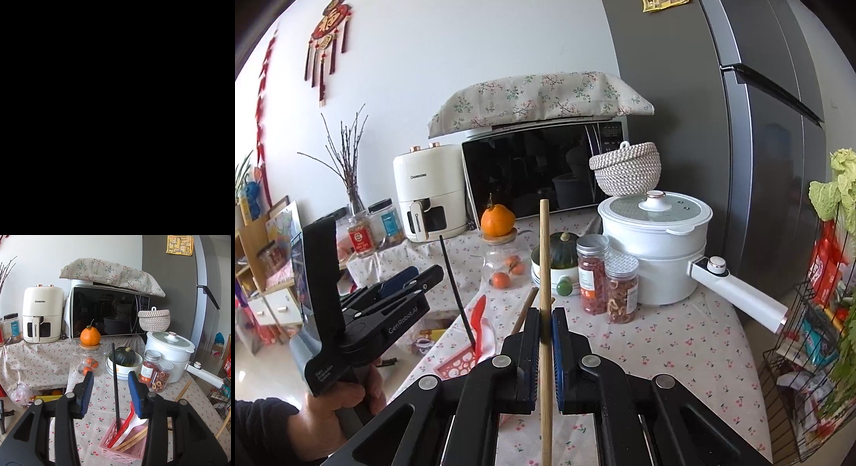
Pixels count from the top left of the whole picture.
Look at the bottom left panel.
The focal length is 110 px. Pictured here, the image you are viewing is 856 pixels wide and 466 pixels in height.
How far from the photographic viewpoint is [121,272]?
1.416 feet

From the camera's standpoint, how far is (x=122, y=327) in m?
0.606

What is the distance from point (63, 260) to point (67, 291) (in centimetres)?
26.2

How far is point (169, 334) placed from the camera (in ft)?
1.417

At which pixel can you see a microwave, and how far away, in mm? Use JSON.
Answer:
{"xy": [108, 313], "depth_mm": 526}

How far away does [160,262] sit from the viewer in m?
0.601

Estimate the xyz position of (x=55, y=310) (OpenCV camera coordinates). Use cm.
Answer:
(-29.7, -19.4, 45.6)

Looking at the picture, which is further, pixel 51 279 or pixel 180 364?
pixel 51 279

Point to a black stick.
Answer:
[115,377]

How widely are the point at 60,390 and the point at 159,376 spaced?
54.4 cm

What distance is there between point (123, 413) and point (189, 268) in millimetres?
850

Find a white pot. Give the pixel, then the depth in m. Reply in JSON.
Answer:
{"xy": [170, 348], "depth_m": 0.362}

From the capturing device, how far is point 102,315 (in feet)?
1.695

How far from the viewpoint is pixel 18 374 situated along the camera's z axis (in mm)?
404

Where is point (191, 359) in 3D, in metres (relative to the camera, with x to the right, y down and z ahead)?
(0.487, 0.058, 0.570)

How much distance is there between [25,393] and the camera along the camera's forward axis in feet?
1.233

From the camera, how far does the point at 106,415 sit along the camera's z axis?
0.280 meters

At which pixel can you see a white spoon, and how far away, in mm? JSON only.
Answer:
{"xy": [129, 428], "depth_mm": 166}

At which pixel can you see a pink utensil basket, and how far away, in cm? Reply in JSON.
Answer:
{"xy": [108, 439], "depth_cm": 15.7}

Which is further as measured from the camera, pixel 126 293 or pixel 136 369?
pixel 126 293

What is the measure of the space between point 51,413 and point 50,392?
0.608 meters

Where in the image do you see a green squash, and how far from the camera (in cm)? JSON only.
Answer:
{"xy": [124, 357], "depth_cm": 43.1}

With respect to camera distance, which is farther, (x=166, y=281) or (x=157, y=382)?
(x=166, y=281)
